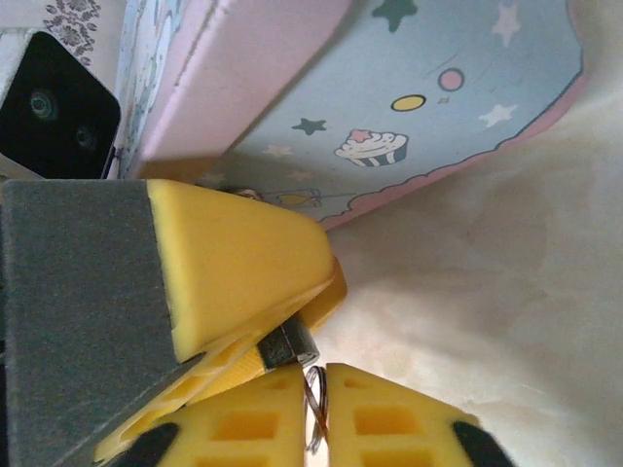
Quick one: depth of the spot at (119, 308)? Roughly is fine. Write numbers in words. Seven centimetres
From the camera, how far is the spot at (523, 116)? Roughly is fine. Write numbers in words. Eight centimetres
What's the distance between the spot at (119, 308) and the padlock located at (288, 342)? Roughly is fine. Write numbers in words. Four centimetres
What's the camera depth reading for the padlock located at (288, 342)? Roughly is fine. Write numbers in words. Ten centimetres
